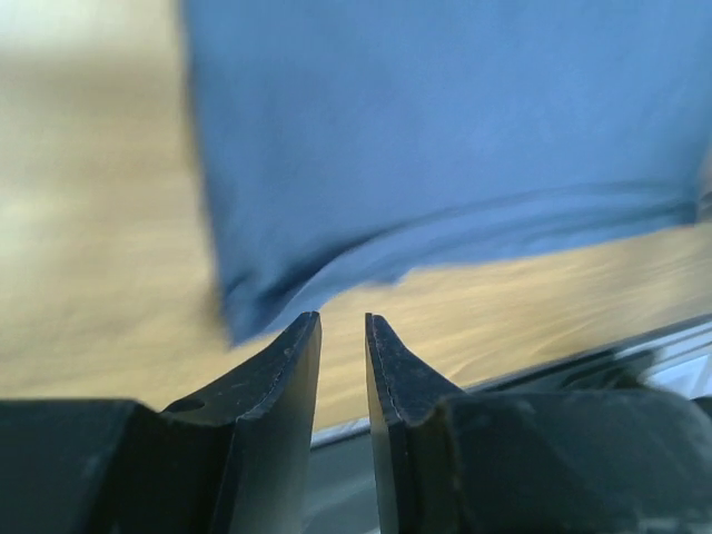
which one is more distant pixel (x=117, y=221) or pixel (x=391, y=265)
That would be pixel (x=391, y=265).
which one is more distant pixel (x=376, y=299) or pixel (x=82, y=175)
That would be pixel (x=376, y=299).
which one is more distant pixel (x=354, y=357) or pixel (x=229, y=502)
That would be pixel (x=354, y=357).
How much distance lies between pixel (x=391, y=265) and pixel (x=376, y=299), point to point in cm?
The distance is about 2.7 centimeters.
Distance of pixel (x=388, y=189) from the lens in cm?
Looks like 27.7 centimeters.
